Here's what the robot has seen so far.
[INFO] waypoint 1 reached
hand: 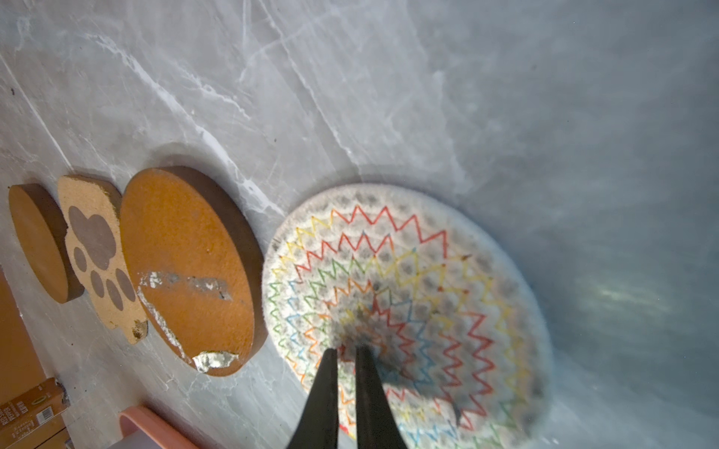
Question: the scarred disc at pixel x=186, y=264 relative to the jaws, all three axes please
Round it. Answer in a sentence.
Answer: Relative to the gripper's fingertips, the scarred disc at pixel x=186, y=264 is positioned 3 in to the left, 0 in up and 2 in forward.

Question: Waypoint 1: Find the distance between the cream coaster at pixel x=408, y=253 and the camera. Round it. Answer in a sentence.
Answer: The depth at the cream coaster at pixel x=408, y=253 is 3 in.

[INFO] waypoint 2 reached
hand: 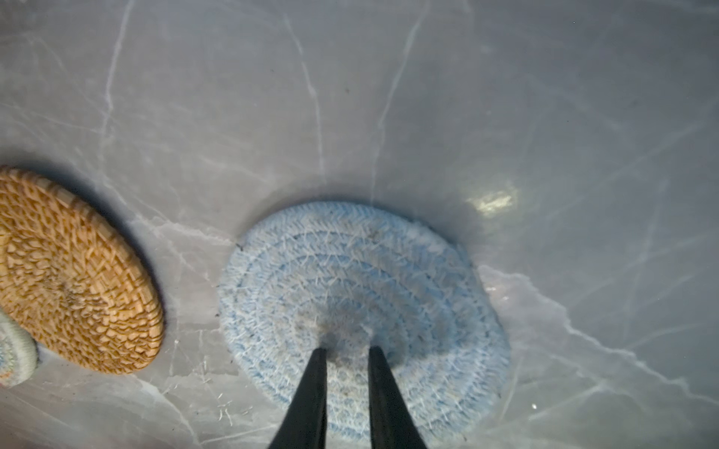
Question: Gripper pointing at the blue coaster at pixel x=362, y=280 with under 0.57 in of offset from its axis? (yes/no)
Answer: no

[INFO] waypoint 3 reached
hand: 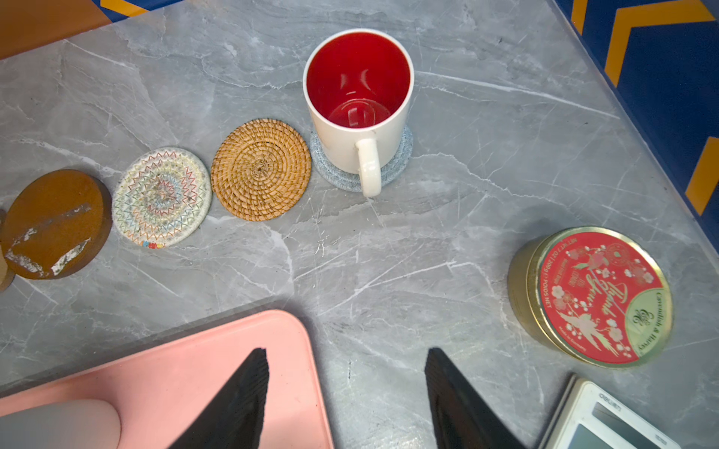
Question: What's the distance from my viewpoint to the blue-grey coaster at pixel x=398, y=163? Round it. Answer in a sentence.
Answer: In this image, the depth of the blue-grey coaster at pixel x=398, y=163 is roughly 10 in.

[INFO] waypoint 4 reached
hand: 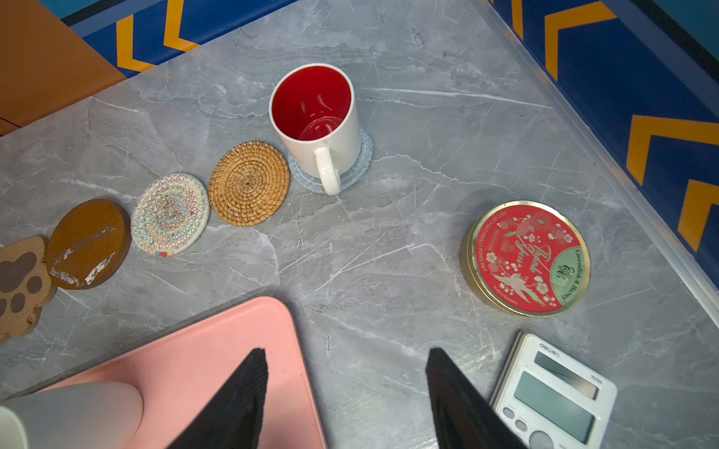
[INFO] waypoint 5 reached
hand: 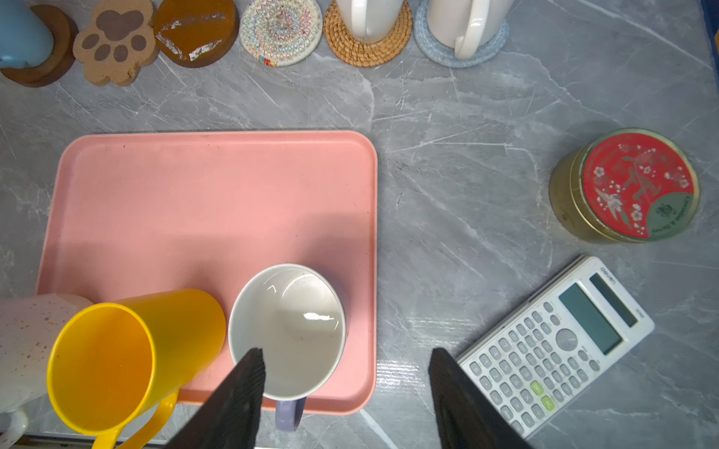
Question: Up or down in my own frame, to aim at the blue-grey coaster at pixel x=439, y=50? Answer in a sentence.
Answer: Seen from the hand camera, aiming at the blue-grey coaster at pixel x=439, y=50 calls for a shift up.

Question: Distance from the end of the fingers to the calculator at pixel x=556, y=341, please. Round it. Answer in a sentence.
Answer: Measured at the fingertips, my distance to the calculator at pixel x=556, y=341 is 9 in.

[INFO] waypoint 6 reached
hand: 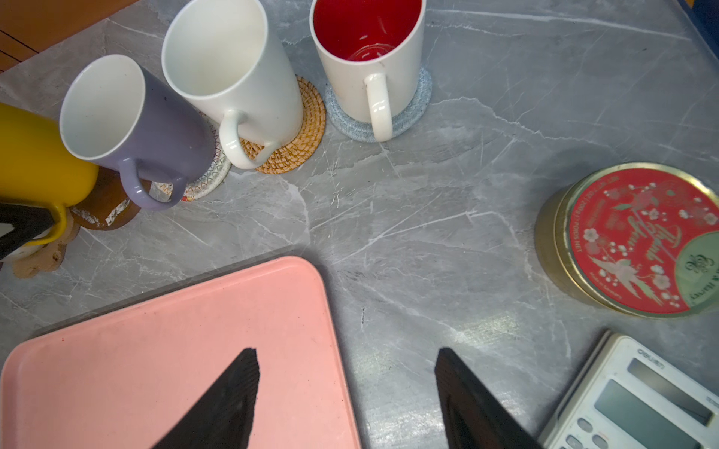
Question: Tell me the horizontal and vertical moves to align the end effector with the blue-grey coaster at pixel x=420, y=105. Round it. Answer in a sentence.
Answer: The end effector points straight at the blue-grey coaster at pixel x=420, y=105 after shifting 3 in to the right and 3 in up.

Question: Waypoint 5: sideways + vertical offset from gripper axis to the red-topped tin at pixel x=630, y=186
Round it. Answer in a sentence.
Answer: To center the red-topped tin at pixel x=630, y=186 on the tool axis, the gripper moves 10 in to the right and 0 in up.

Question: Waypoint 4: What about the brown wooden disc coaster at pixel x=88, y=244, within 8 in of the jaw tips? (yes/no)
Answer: no

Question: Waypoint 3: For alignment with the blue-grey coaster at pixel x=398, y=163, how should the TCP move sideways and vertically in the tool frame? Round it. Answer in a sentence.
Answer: In the wrist camera view, aligning the jaws with the blue-grey coaster at pixel x=398, y=163 takes a move of 2 in to the right and 1 in up.

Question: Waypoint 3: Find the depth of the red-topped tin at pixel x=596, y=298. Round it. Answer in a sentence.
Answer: The red-topped tin at pixel x=596, y=298 sits 8 in from the camera.

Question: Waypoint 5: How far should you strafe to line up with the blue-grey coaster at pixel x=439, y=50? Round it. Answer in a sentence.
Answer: Measured sideways from the fingers, the position of the blue-grey coaster at pixel x=439, y=50 is 4 in to the right.

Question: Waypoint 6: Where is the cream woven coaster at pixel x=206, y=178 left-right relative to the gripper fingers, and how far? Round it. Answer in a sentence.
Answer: The side-to-side move that centers the gripper on the cream woven coaster at pixel x=206, y=178 is 6 in to the left.

